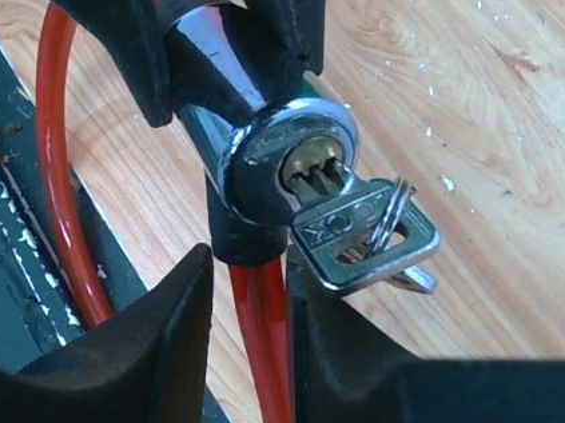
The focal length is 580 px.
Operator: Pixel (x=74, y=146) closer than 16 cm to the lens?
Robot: no
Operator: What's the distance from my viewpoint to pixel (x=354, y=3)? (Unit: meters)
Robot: Close to 0.287 m.
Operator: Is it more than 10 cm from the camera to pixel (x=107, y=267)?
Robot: yes
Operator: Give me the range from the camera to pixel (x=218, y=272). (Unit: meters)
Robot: It's about 0.253 m away.
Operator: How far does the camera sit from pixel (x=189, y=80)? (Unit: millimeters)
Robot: Roughly 97 mm.
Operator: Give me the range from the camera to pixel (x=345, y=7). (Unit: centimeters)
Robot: About 28.6 cm.
